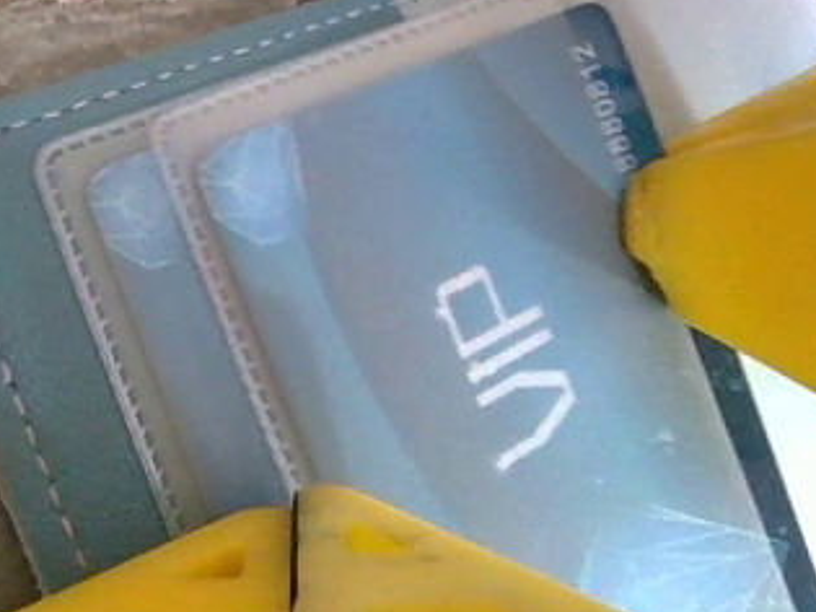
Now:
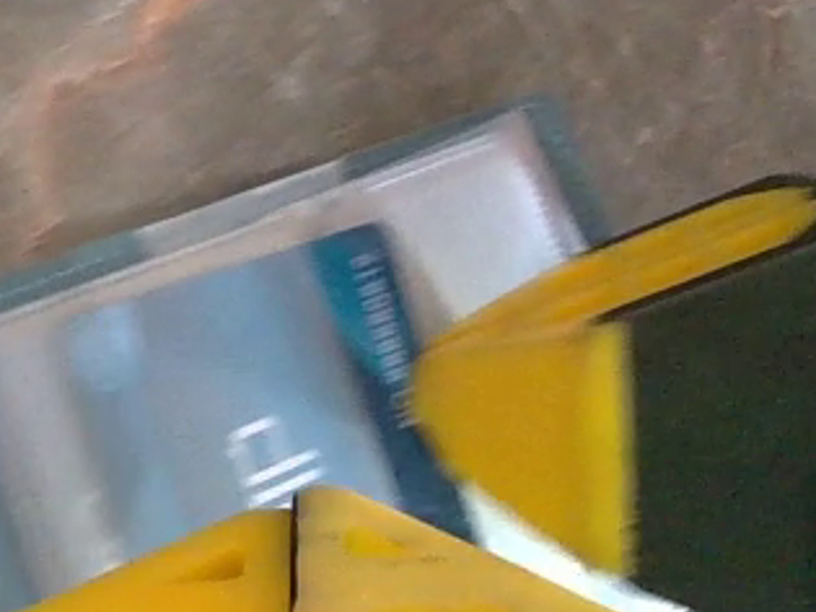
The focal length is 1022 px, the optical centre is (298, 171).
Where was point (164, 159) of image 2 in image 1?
out of view
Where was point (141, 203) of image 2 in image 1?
out of view
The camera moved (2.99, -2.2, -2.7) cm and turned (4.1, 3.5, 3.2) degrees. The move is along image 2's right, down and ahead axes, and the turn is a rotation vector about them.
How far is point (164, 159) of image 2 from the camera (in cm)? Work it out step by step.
Same point in image 1: out of view, so can't triangulate
Depth by eye ≈ 16.1 cm
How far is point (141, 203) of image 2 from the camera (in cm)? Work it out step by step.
Same point in image 1: out of view, so can't triangulate
Depth by eye ≈ 15.6 cm
